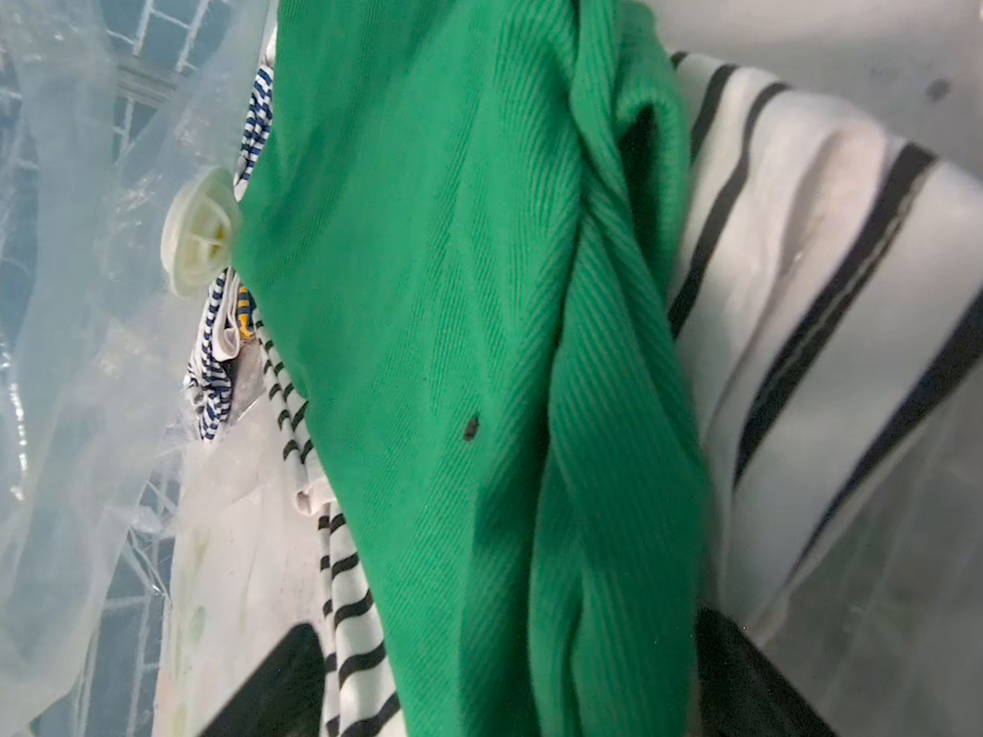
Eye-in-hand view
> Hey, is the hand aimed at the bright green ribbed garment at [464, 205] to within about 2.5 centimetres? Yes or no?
No.
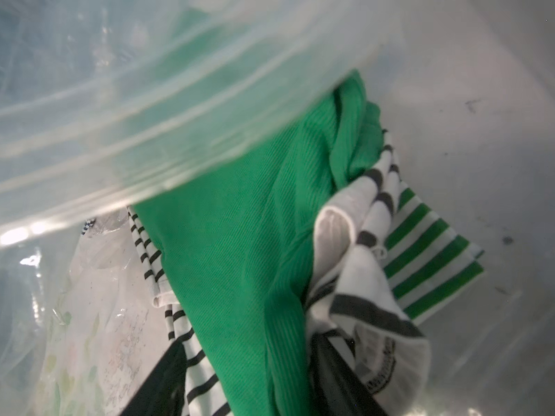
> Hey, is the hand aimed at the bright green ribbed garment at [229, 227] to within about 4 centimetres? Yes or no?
Yes.
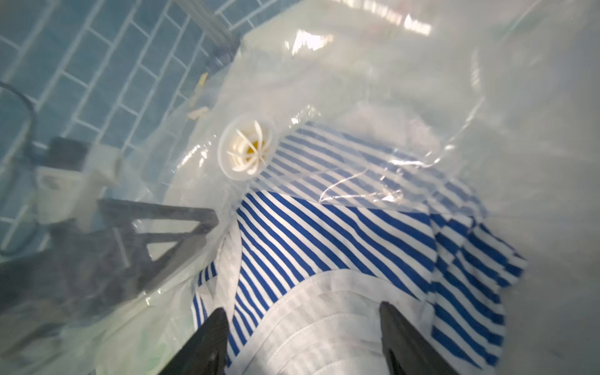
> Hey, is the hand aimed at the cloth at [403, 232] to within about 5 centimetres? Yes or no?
No.
